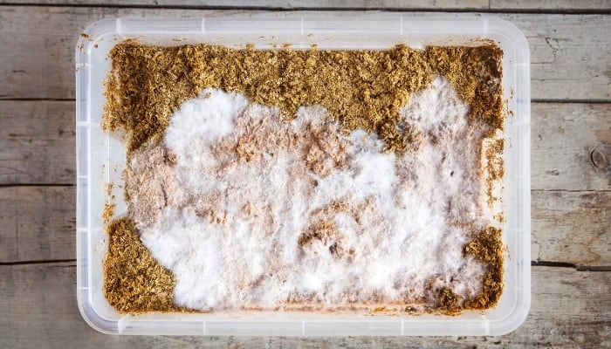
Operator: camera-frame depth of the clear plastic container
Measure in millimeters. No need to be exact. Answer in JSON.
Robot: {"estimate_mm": 528}
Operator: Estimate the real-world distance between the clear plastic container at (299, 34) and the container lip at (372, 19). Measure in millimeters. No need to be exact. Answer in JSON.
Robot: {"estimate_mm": 62}
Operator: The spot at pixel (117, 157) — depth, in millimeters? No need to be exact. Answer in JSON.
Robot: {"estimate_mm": 551}
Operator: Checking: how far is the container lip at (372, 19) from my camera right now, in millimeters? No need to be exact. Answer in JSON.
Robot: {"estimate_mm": 521}
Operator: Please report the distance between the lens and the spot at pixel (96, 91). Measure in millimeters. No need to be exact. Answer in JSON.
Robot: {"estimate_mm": 539}
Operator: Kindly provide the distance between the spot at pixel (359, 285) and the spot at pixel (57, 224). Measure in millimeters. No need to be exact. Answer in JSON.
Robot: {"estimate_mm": 277}
